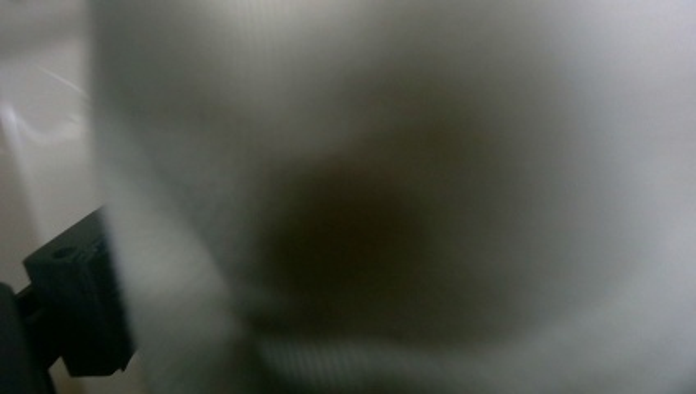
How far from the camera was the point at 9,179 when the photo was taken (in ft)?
0.490
